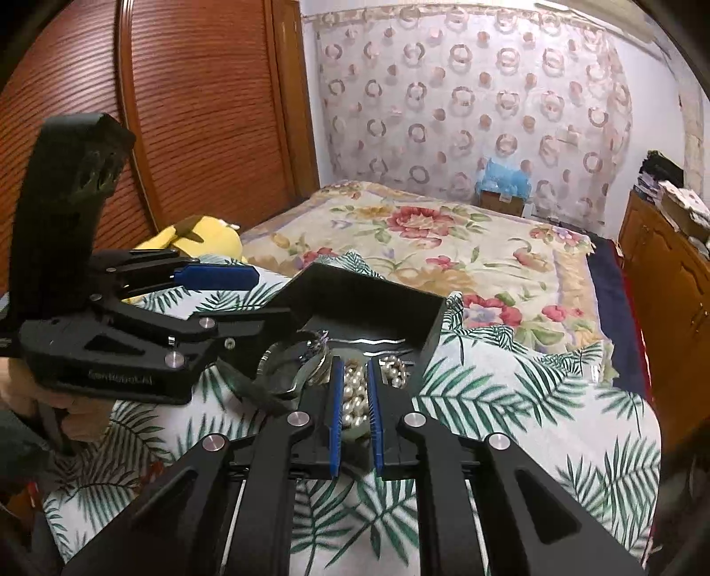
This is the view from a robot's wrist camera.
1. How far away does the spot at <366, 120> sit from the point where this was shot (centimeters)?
Roughly 174.9 centimeters from the viewpoint.
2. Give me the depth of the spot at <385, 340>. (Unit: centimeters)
I'd say 23.9 centimeters.
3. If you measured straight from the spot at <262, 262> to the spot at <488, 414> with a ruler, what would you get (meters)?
approx 0.785 meters
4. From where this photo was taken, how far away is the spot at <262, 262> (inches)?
Depth: 32.6 inches.
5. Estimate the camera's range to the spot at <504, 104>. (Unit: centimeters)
About 123.4 centimeters.
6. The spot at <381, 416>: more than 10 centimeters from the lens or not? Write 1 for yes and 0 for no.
0
